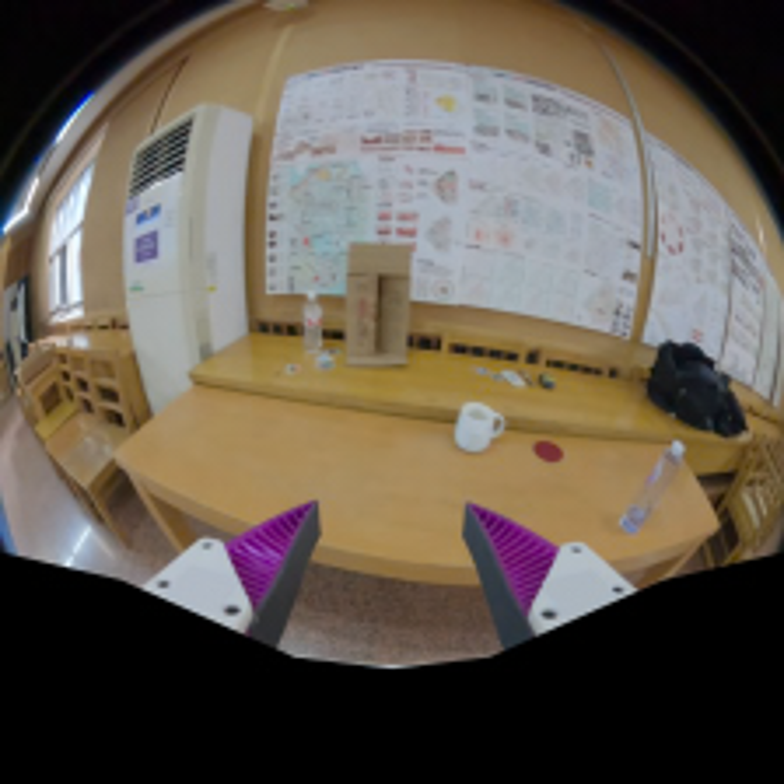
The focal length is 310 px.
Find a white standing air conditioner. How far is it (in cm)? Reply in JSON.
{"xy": [187, 218], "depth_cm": 73.5}
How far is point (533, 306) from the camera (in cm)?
110.7
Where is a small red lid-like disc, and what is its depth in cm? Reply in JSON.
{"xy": [551, 449], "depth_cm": 74.7}
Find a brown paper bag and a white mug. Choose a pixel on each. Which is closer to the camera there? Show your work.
Brown paper bag: at (379, 302), depth ≈ 106.0 cm
White mug: at (477, 428), depth ≈ 68.8 cm
Compare the depths: 68.8 < 106.0
Answer: white mug
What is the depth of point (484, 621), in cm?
89.7
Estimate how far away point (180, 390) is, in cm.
105.4
